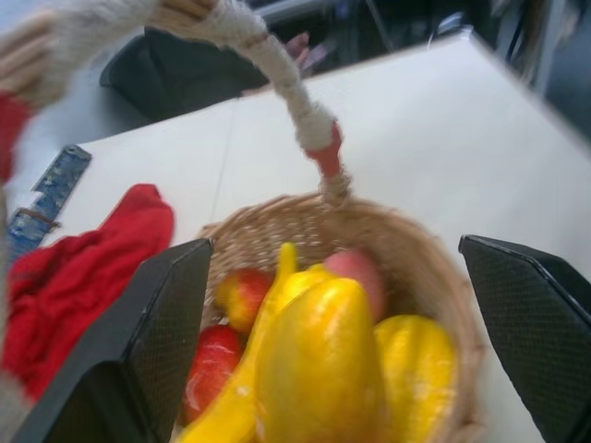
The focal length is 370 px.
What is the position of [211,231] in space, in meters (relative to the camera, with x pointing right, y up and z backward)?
(-0.059, -0.006, -0.254)

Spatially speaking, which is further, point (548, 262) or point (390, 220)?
point (390, 220)

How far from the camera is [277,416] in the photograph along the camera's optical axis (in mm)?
149

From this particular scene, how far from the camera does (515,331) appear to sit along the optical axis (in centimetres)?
7.9

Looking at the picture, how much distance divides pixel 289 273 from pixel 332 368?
0.382 ft

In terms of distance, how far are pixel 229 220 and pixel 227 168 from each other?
0.981ft

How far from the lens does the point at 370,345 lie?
0.147 metres

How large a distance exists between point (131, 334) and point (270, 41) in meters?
0.134

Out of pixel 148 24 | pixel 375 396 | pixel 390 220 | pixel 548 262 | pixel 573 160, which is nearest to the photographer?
pixel 548 262

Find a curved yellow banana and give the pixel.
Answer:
[241,406]

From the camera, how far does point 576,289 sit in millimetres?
66

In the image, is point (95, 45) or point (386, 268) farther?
point (386, 268)

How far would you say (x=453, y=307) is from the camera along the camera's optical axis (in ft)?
0.644

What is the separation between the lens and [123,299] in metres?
0.067

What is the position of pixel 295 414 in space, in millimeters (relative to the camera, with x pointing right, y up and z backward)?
(0, -76, -142)

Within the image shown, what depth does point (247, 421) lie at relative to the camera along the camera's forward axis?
0.592ft

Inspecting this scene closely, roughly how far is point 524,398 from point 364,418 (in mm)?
80

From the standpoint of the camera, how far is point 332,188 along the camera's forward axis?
238 mm
